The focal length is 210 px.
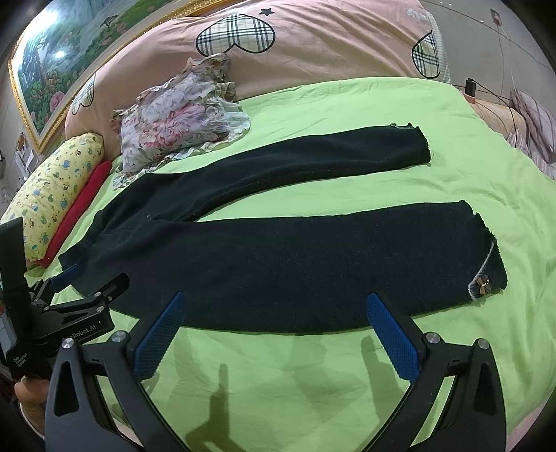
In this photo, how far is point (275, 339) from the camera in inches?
5.87

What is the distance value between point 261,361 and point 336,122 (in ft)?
1.314

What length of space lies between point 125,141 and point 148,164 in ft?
0.414

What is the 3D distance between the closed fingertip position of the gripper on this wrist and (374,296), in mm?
58

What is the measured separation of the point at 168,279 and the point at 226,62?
53.9cm

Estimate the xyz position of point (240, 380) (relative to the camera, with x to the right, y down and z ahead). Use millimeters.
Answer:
(-27, 116, 133)

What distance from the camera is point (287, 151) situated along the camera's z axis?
31.3cm

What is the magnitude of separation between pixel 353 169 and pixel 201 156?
34.1 cm

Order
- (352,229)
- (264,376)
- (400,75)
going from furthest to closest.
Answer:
(400,75), (352,229), (264,376)

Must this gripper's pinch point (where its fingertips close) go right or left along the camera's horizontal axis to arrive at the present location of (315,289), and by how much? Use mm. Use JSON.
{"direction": "right", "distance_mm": 31}

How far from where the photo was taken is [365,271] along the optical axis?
0.525 feet

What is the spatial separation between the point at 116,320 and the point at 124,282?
0.370 ft

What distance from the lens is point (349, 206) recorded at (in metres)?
0.225

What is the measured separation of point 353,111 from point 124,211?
518 millimetres

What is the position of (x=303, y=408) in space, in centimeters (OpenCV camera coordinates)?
(1.9, 12.2, 10.7)

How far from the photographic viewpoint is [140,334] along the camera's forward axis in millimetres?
66

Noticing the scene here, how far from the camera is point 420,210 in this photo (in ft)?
0.562

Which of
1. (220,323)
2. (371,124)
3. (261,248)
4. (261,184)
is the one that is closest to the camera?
(220,323)

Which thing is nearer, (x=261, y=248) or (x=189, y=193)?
(x=261, y=248)

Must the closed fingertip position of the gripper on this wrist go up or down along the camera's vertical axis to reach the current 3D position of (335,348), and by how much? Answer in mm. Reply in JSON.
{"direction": "down", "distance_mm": 49}

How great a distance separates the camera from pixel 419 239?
0.513ft

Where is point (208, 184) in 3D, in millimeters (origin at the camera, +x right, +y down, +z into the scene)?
(-112, -74, 339)

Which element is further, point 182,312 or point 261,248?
point 261,248

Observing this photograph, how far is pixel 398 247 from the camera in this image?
0.161 meters

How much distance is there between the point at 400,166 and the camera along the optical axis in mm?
240

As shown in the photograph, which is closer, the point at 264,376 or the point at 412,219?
the point at 264,376

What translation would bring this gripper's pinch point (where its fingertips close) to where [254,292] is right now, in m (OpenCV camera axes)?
(-0.020, 0.018, 0.050)
